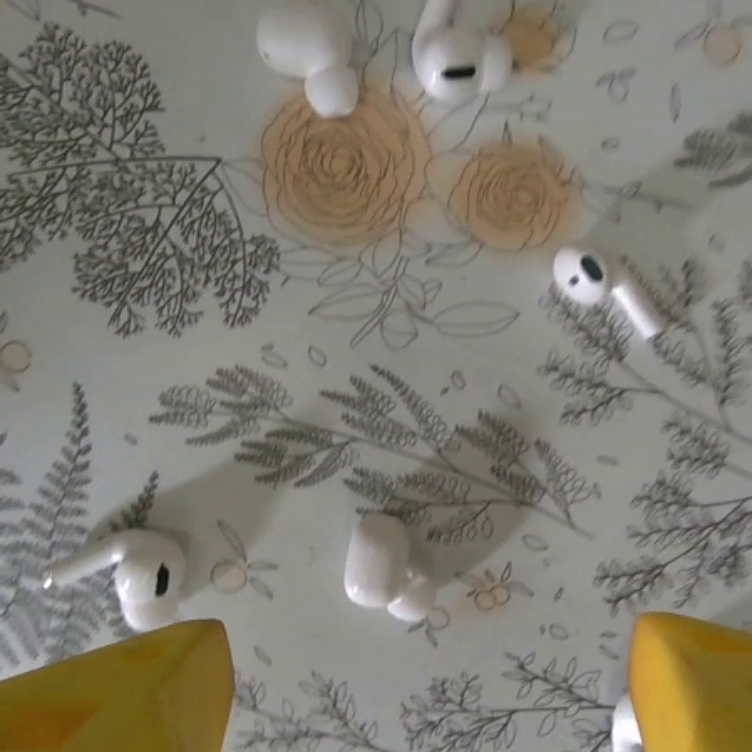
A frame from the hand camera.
1. If you flipped this picture across its horizontal axis, on which side of the tiny glossy white earbud at <302, 37> would the whitish earbud at <592, 277> be: left or right?
right
2. Which one, the whitish earbud at <592, 277> or the tiny glossy white earbud at <302, 37>, is not the leftmost of the two?
the whitish earbud
